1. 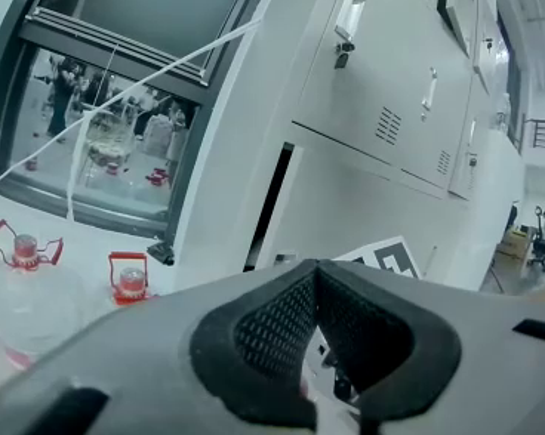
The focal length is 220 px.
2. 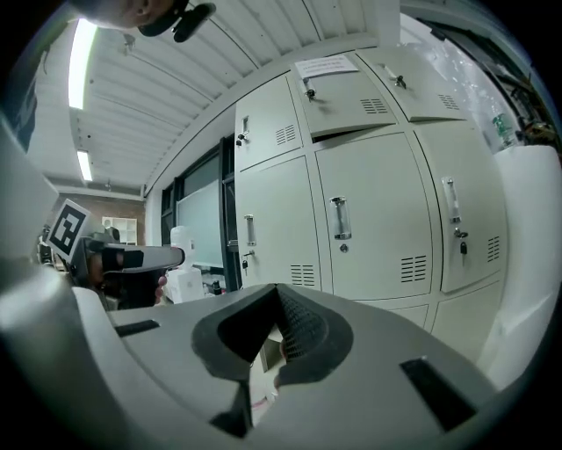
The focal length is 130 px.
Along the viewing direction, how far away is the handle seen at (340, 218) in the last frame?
The handle seen at (340, 218) in the last frame sits about 12.6 inches away.
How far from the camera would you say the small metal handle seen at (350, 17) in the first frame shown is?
That's 9.9 inches.
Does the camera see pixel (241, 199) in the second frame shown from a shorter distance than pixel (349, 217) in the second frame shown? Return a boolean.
False
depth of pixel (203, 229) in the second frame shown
Depth: 74.3 inches.
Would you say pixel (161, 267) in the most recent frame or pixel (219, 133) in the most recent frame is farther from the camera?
That would be pixel (219, 133) in the most recent frame.
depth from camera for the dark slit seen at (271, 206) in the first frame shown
Looks like 13.0 inches.
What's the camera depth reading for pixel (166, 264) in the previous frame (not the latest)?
Somewhere near 34.5 inches.
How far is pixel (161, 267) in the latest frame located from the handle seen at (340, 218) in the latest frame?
roughly 14.4 inches
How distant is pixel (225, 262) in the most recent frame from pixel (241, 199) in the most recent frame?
That's roughly 50.3 inches.
